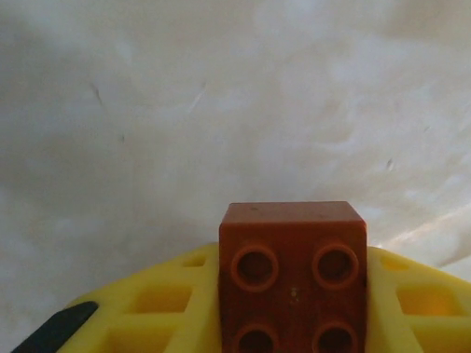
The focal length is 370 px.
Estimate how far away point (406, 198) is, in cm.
11.9
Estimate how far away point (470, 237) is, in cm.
12.2
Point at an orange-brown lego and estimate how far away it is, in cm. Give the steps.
Pixel: (293, 278)
Edge pixels: (219, 277), (366, 277)
Span in the image = 366 - 219 = 147 px
Physical span ≈ 3.1 cm
Distance = focal length × physical span / span in the image = 370 × 3.1 / 147 = 7.8 cm
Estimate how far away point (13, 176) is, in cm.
10.3
